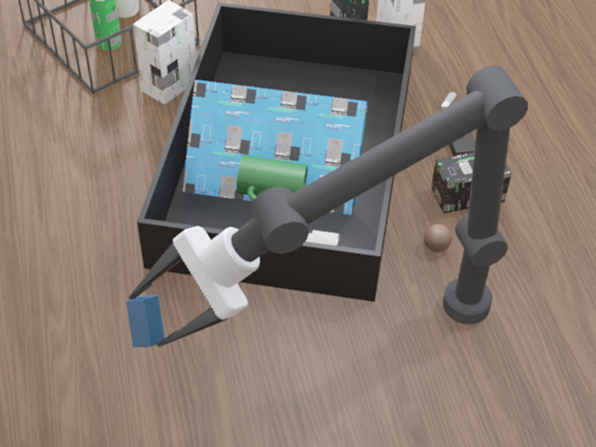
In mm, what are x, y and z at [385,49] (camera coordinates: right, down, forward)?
(175, -349, 2117)

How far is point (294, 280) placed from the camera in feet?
5.781

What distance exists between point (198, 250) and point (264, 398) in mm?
326

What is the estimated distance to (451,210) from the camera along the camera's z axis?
190.2 centimetres

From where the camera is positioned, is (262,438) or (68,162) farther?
(68,162)

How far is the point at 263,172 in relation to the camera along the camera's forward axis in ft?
5.868

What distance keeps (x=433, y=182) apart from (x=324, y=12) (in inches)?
22.21

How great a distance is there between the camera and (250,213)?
1.892m

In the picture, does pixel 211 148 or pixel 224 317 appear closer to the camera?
pixel 224 317

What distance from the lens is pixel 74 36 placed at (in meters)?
2.036

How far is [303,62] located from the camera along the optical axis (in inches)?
85.54

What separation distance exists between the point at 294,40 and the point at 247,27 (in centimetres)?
10.0

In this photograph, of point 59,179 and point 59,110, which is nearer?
point 59,179

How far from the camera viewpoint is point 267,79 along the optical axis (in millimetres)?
2136

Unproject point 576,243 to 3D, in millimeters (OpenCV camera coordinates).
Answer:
(493, 35, 1861)

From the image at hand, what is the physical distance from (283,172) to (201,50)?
1.205 feet

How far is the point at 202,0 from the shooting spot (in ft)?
7.589

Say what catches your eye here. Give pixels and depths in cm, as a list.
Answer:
- block [145,321]: 148.6 cm
- box [267,134]: 184.9 cm
